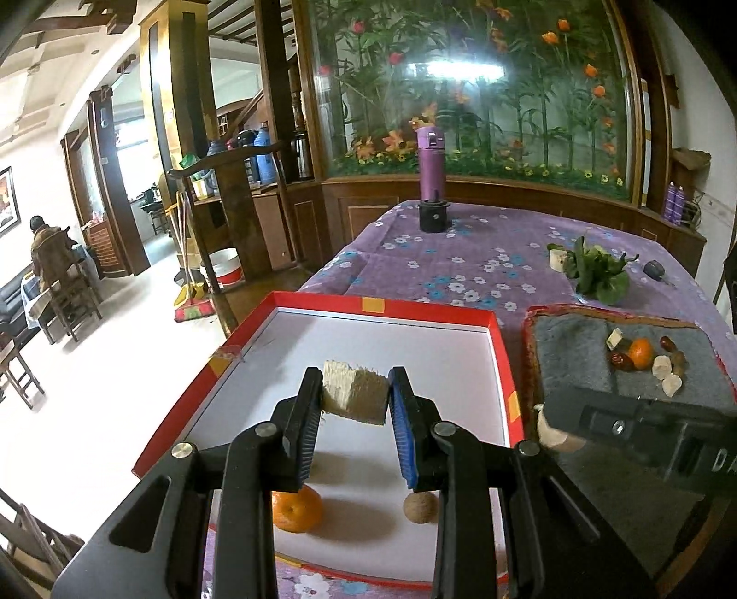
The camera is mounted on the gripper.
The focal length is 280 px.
Question: please estimate depth for the surface at (x=575, y=261)
Answer: About 35.3 cm.

Question: How much distance separates the camera from the surface at (x=582, y=399)?
Answer: About 8.5 cm.

Question: What's the camera depth reading for the surface at (x=274, y=331)?
Answer: About 31.1 cm.

